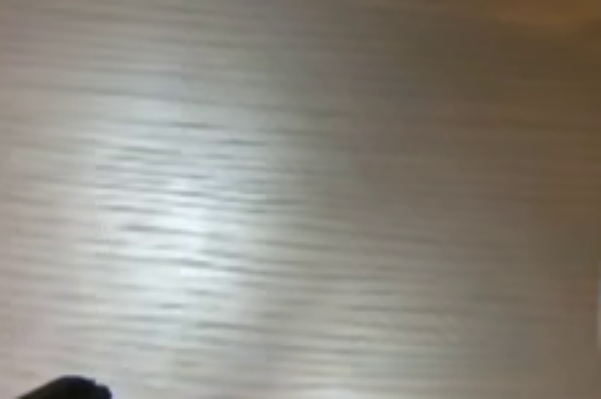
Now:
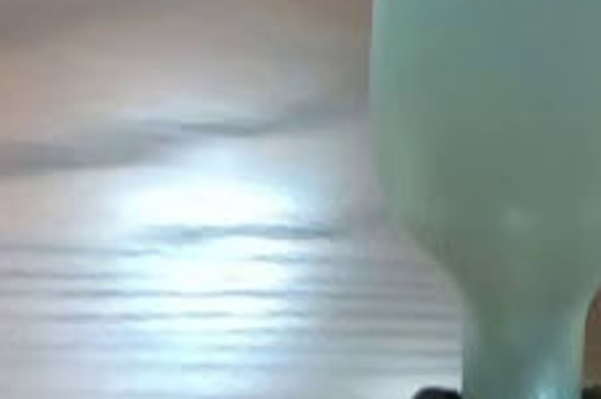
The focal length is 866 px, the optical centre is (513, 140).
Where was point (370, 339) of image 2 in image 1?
[438, 71]
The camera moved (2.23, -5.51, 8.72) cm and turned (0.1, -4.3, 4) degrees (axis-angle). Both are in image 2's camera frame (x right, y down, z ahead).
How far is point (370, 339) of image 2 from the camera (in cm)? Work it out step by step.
Same point in image 1: (438, 71)
Lens distortion: small
With the camera's turn undone = (438, 71) rotated by (-0.1, 4.3, -4) degrees = (499, 76)
Disparity in y = 76 - 339 = -263 px
Pixels from centre = 76 - 140 = -64 px
Depth = (focal length · move down - pixels from centre · move ahead) / disparity = (866 · (-5.51) - (-64) · 8.72) / (-263) = (-4771.66 - (-558.08)) / (-263) = -4213.58 / (-263) = 16.0 cm
